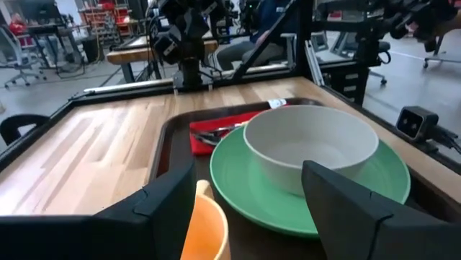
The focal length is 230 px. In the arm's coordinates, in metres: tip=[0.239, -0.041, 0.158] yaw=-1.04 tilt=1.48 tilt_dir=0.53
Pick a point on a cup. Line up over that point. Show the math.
Cup: pixel (209, 227)
Going straight down, the gripper lands: below the picture
Error right in the picture ≈ -0.042 m
Error up in the picture ≈ 0.062 m
Picture right, in the arm's axes = (cos(yaw), sin(yaw)) = (cos(-1.04), sin(-1.04)) = (0.506, -0.862)
Picture up, in the arm's axes = (-sin(yaw), cos(yaw)) = (0.862, 0.506)
Move = error right * picture right + error up * picture up = -0.042 * (0.506, -0.862) + 0.062 * (0.862, 0.506) = (0.032, 0.068) m
New position = tip + move = (0.239, -0.041) + (0.032, 0.068) = (0.271, 0.027) m
Length of the move = sqrt(0.032^2 + 0.068^2) = 0.075 m
Lined up before the move (within 0.02 m)? 0.075 >= 0.02, so no
